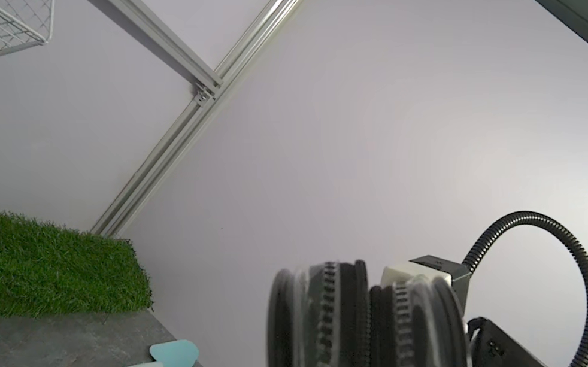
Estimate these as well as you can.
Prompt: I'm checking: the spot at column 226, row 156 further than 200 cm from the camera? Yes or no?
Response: no

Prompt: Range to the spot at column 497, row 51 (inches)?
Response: Close to 30 in.

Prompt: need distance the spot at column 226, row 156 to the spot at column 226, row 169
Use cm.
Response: They're about 3 cm apart.

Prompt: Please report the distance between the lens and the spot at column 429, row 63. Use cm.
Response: The camera is 80 cm from the spot at column 429, row 63.

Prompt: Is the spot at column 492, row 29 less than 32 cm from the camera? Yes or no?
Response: no

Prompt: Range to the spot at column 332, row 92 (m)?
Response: About 0.84 m.

